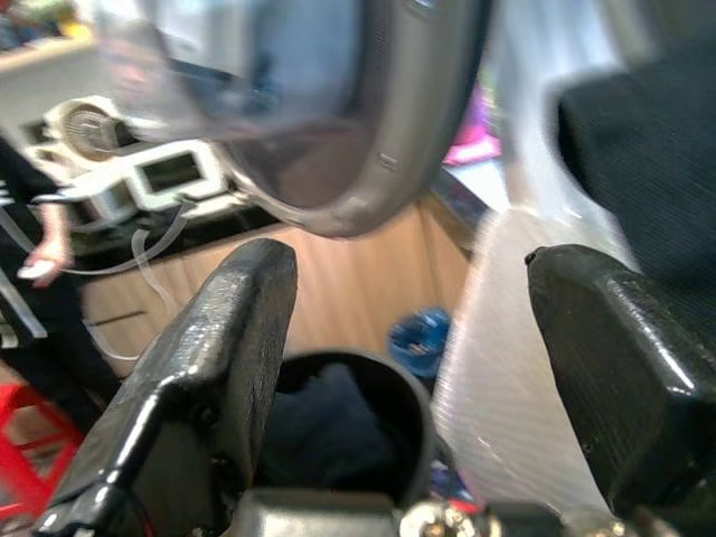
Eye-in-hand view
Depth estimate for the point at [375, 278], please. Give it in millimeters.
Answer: Roughly 1074 millimeters
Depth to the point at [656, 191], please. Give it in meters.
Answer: Roughly 0.140 meters
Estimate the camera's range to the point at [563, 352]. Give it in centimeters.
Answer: Roughly 8.5 centimeters
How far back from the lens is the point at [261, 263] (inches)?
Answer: Roughly 3.1 inches
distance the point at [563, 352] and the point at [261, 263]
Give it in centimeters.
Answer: Roughly 5.8 centimeters
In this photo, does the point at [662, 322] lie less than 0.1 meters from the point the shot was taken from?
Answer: Yep
